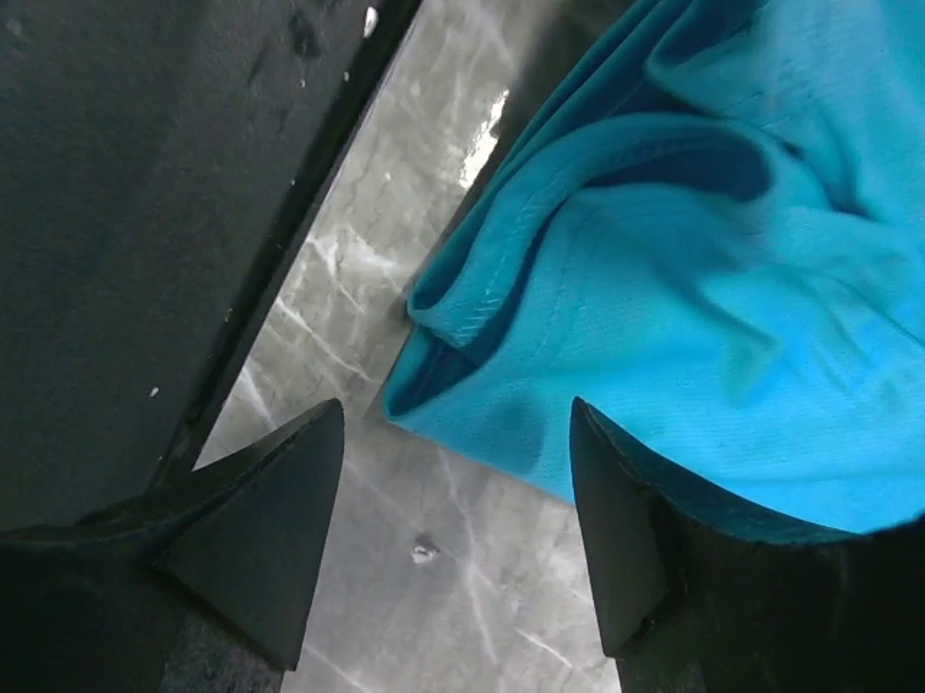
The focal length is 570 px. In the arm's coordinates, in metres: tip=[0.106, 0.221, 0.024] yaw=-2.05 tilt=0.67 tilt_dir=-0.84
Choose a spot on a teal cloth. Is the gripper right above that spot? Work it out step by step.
Teal cloth: pixel (688, 251)
Spot straight below the gripper: (449, 406)
Gap right in the image: about 0.058 m
Gap up in the image: about 0.042 m
Image right, in the arm's axes = (cos(yaw), sin(yaw)) = (cos(-2.05), sin(-2.05)) = (-0.461, -0.887)
Image up, in the arm's axes = (-sin(yaw), cos(yaw)) = (0.887, -0.461)
Move = gap right * image right + gap up * image up = 0.058 * (-0.461, -0.887) + 0.042 * (0.887, -0.461) = (0.011, -0.071) m
Goal = tip + move = (0.106, 0.221) + (0.011, -0.071) = (0.117, 0.150) m
Distance to move = sqrt(0.011^2 + (-0.071)^2) = 0.072 m
Lined up (within 0.02 m)? 0.072 >= 0.02, so no
